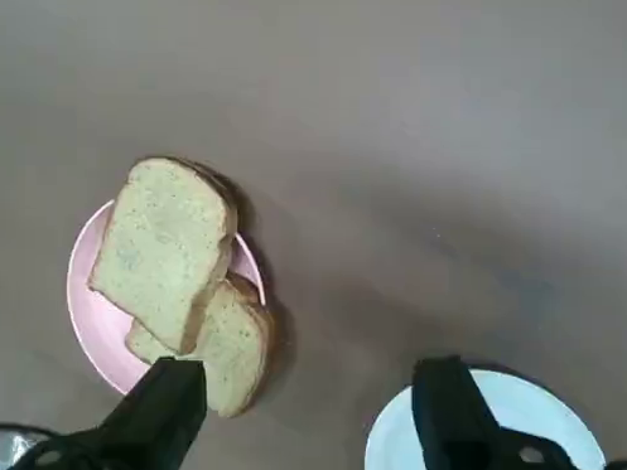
Find the difference in distance from the camera, point (x=134, y=188) versus point (x=573, y=427). Approximately 5.7 centimeters.
Can you estimate how far point (x=316, y=343) is from point (x=573, y=427)? About 20.9 centimeters, straight-line.
Please give distance of point (x=134, y=188) from point (x=240, y=290). It's about 12.2 centimeters.
Give me the range from the camera to point (x=290, y=386). Its depth is about 44.0 centimeters.
Which one is more in the foreground, point (x=48, y=242) or point (x=240, y=290)? Point (x=240, y=290) is nearer the lens.
